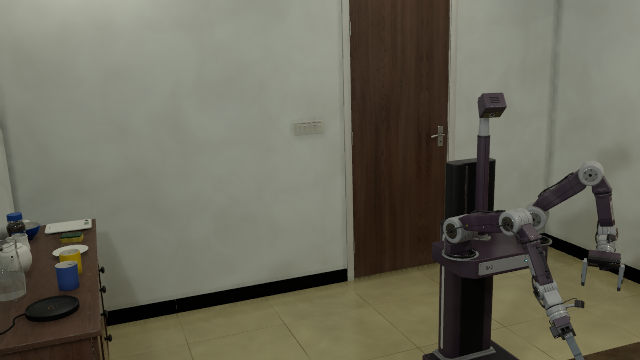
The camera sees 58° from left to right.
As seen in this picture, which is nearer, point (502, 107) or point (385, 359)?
point (502, 107)

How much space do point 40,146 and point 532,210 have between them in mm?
2664

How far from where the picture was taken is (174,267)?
373.3 centimetres

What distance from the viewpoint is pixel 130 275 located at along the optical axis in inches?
143.25

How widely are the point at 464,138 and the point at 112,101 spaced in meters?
2.512

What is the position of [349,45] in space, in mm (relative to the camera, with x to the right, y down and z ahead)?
(198, -901, 3859)

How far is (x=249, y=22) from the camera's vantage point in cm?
359.7

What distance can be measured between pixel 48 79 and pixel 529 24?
11.057ft

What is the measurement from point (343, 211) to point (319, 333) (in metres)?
0.963

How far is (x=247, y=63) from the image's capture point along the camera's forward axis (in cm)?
364.3

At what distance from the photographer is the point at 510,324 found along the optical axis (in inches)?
137.78

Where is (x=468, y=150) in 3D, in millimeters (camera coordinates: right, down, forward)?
(1132, -225, 4394)

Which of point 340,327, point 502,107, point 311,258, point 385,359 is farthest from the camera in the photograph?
point 311,258

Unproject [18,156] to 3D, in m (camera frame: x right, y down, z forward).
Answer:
(-1.711, -0.133, 3.271)

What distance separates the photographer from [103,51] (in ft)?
10.906

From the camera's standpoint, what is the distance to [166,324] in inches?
143.29

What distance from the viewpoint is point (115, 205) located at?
3.520 m

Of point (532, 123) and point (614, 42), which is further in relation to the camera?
point (532, 123)

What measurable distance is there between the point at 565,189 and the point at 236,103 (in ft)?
6.861

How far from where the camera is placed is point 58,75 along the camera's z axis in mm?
3263

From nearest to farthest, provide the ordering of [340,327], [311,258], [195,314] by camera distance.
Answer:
[340,327] → [195,314] → [311,258]

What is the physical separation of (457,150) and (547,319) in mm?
1399

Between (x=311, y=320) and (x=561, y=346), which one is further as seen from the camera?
(x=311, y=320)
